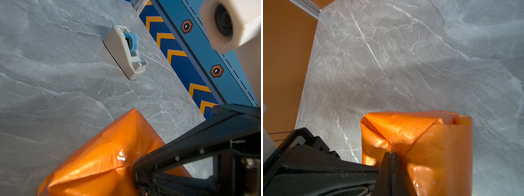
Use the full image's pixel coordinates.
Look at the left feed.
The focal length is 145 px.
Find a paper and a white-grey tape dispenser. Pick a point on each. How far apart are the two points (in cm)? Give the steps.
Paper: at (98, 189), depth: about 8.2 cm
White-grey tape dispenser: at (126, 50), depth: about 33.7 cm
Gap in the image plane: about 17.9 cm
Depth gap = 33.7 - 8.2 = 25.5 cm
Distance = sqrt(gap in the image plane^2 + depth gap^2) = sqrt(17.9^2 + 25.5^2) = 31.2 cm
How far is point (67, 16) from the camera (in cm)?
31.7
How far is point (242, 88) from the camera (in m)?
0.52
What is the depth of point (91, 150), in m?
0.09
